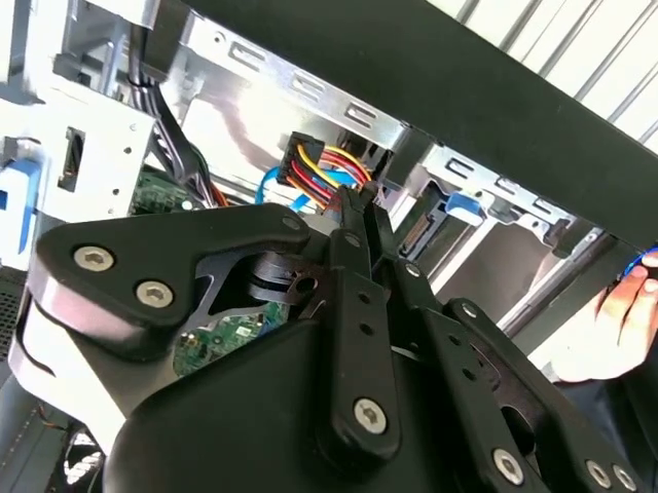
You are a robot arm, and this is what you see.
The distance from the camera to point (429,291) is 5.0in.
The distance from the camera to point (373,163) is 10.2in.
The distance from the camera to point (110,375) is 2.6in.
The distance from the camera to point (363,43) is 5.2in.
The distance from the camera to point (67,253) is 2.8in.
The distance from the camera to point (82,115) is 5.9in.
